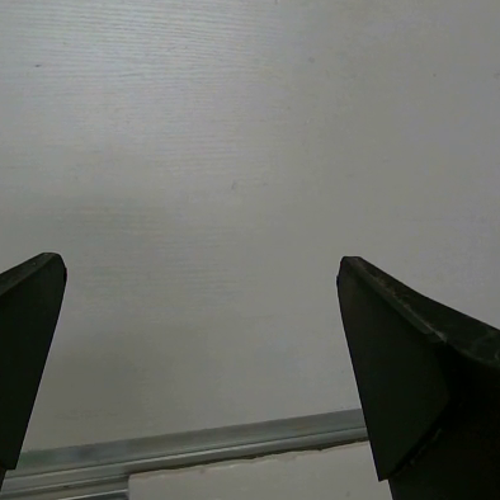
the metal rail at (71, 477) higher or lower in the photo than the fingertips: lower
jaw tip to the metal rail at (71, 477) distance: 33 cm
